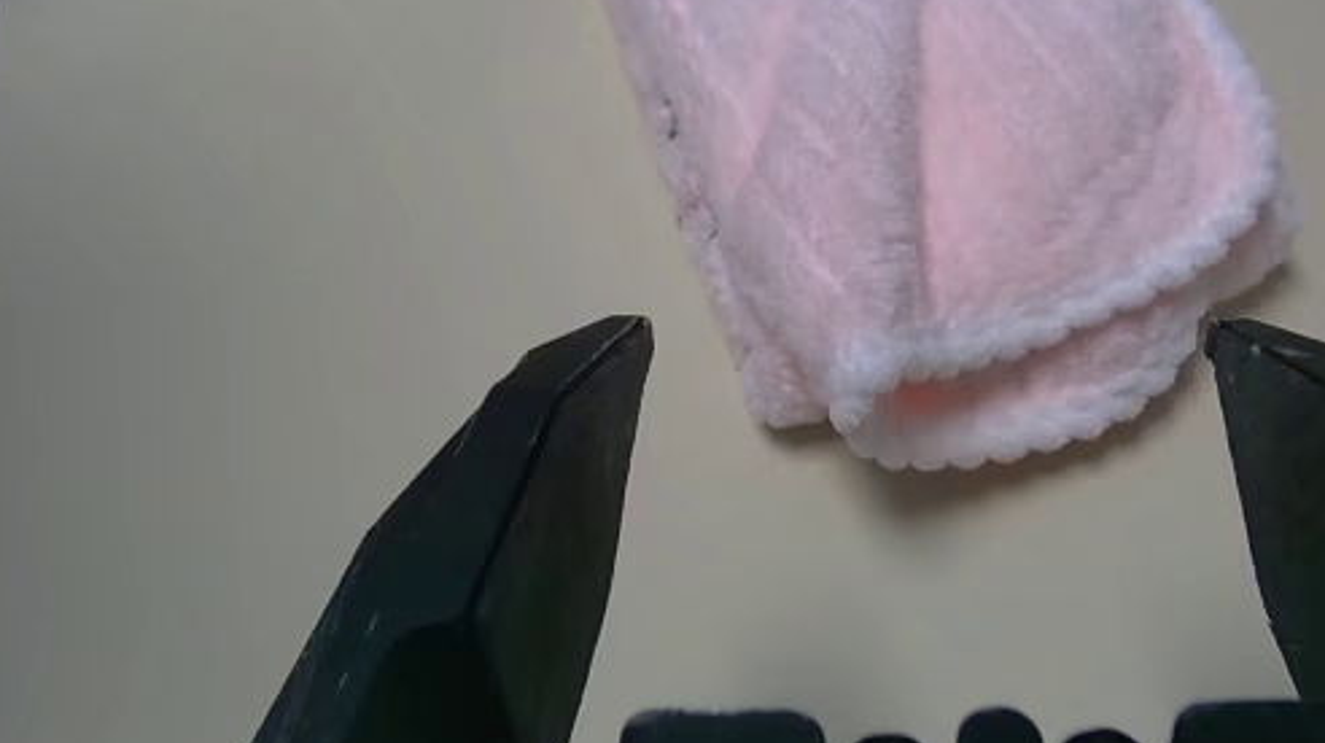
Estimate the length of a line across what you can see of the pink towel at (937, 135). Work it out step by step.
Real span ≈ 13.9 cm
Endpoints: (676, 206), (1240, 53)
Apparent span = sqrt((1240 - 676)^2 + (206 - 53)^2) = 584 px
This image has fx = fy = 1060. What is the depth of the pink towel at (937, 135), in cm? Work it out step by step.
Depth = focal length * real span / apparent span = 1060 * 13.9 / 584 = 25.2 cm
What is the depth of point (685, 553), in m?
0.190
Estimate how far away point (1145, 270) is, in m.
0.225
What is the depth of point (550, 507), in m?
0.092
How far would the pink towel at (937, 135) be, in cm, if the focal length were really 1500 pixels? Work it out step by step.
Depth = focal length * real span / apparent span = 1500 * 13.9 / 584 = 35.7 cm
